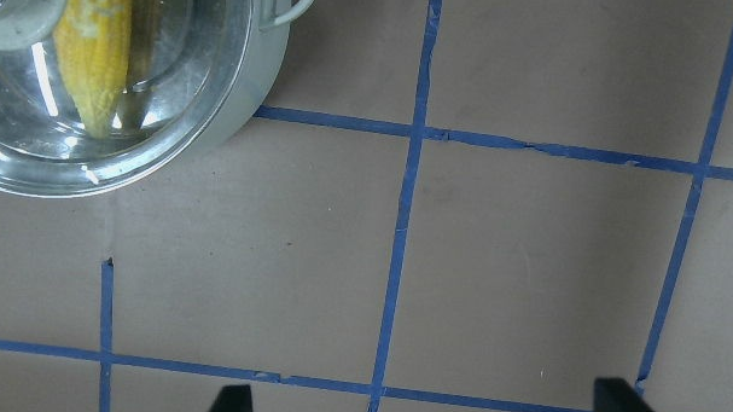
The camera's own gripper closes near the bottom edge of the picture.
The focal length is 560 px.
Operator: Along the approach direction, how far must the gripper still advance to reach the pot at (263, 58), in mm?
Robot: Roughly 206 millimeters
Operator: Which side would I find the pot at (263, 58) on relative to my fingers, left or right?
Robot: Left
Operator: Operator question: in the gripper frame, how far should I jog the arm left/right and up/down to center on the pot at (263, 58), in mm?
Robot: Left by 84 millimeters / up by 119 millimeters
